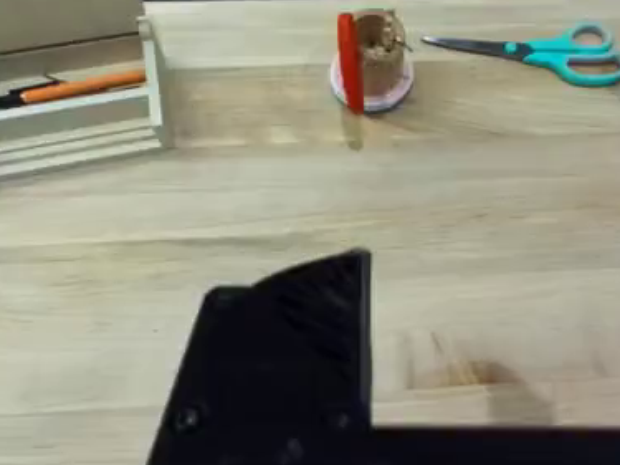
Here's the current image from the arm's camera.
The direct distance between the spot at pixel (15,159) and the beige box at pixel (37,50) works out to 4.0 inches.
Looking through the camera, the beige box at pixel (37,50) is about 22.6 inches away.
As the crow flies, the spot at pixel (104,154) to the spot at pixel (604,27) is 20.3 inches.
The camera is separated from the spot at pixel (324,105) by 22.9 inches.
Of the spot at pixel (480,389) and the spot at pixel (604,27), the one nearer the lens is the spot at pixel (480,389).
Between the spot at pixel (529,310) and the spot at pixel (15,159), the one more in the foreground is the spot at pixel (529,310).
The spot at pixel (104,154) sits 22.0 inches from the camera.
